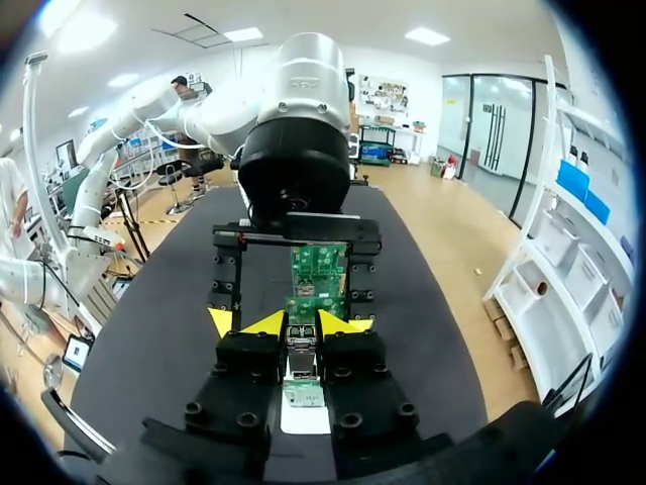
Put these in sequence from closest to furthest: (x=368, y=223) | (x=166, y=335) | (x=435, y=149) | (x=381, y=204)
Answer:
(x=368, y=223) → (x=166, y=335) → (x=381, y=204) → (x=435, y=149)

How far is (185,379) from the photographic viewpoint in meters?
0.217

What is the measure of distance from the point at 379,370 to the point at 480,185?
4.247 m

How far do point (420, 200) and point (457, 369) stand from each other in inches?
100.93

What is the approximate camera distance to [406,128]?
3.530m

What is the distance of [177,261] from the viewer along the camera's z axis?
1.425 ft

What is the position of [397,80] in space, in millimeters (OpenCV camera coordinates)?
(1676, -2992, 3038)

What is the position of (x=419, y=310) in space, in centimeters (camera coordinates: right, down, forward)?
(19.2, 13.2, 32.4)

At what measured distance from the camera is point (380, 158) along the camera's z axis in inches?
140.55

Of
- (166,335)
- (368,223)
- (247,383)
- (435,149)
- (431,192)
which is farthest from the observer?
(435,149)

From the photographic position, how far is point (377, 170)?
3329 mm

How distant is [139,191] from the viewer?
113.44 inches

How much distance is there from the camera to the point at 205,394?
50 millimetres

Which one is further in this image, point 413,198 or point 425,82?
point 425,82

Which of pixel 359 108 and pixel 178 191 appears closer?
pixel 178 191

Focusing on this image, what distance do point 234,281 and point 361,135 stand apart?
408.5 centimetres

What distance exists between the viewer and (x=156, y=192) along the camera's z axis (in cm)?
290.3

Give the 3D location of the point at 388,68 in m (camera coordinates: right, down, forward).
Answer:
(1.481, -3.182, 2.909)

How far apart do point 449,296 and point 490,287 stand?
46.1 centimetres

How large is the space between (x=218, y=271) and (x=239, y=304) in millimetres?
33

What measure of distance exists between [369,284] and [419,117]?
15.243ft

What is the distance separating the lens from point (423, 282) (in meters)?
0.378

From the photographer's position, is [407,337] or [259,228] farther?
[407,337]
